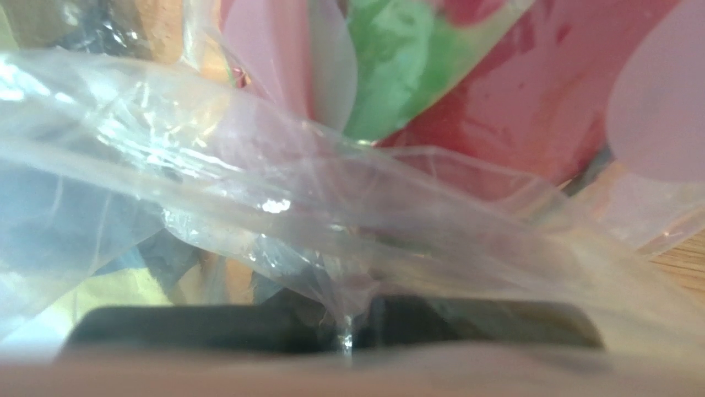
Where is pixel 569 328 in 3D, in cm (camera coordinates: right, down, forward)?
(2.1, 1.2, 3.3)

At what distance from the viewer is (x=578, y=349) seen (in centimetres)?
3.2

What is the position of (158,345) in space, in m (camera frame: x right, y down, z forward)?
(-0.017, 0.013, 0.032)

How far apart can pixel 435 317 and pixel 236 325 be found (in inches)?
0.74

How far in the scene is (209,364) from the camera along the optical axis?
0.101 feet

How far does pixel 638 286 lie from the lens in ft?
0.425

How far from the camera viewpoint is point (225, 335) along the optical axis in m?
0.032

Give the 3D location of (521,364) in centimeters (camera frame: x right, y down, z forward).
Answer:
(1.5, 1.5, 3.1)

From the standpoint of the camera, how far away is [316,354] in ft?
0.166

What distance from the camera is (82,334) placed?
0.033 metres

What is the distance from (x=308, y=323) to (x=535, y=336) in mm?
25

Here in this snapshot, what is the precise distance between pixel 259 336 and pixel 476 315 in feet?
0.066

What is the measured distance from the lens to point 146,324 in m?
0.033

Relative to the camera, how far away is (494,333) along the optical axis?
32mm

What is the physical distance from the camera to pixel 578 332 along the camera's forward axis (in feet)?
0.109
